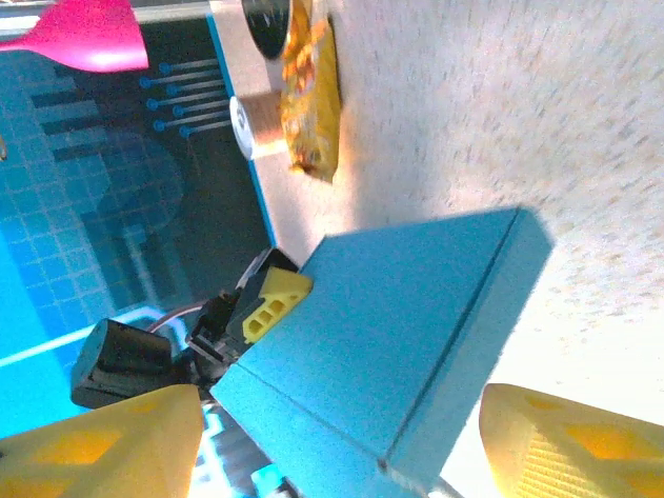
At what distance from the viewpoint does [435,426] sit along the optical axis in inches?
6.16

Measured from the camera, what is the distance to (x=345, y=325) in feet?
0.774

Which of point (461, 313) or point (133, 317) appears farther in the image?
point (133, 317)

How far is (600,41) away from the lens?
0.184 metres

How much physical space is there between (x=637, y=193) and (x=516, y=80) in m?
0.087

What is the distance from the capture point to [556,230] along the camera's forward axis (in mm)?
234

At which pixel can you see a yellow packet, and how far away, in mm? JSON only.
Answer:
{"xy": [312, 91], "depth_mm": 411}

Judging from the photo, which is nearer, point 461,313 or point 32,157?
point 461,313

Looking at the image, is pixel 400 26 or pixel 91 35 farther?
pixel 91 35

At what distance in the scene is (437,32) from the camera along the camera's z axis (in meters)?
0.267

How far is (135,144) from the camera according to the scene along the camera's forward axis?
710 millimetres

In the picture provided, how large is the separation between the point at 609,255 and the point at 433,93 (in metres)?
0.155

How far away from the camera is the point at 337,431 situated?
182 mm

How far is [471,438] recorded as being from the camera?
1.249 ft

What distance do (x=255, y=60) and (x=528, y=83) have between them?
1.461ft

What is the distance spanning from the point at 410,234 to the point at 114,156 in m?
0.627

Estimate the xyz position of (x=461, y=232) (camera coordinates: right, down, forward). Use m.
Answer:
(0.068, -0.009, 0.217)

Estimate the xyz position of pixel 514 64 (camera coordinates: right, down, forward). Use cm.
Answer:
(10.0, -10.2, 22.6)
